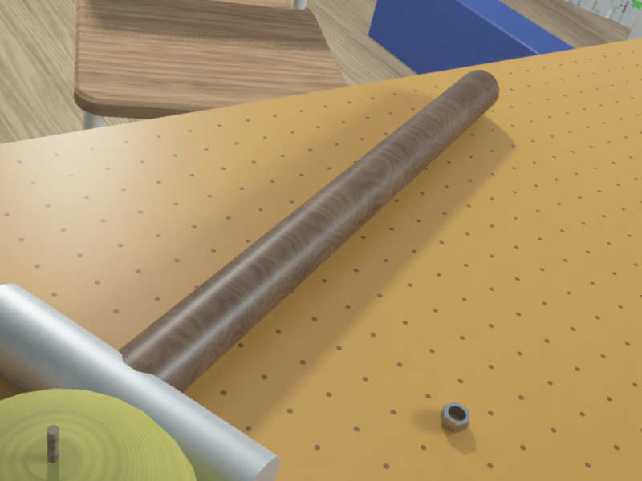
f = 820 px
Query: Tell me which of the hammer at [229, 299] and point [302, 2] is more distant from the lens.
A. point [302, 2] B. the hammer at [229, 299]
Result: A
Query: Is the nut at [457, 412] or point [115, 474] the nearer one?
A. the nut at [457, 412] B. point [115, 474]
Result: B
Query: Can you tell how far point [11, 102] is from the camera?
A. 96.7 cm B. 23.8 cm C. 194.9 cm D. 48.0 cm
Result: C
Query: Guess how far point [531, 359] is from the lens.
A. 97.3 cm B. 57.3 cm C. 19.9 cm D. 33.7 cm
Result: D
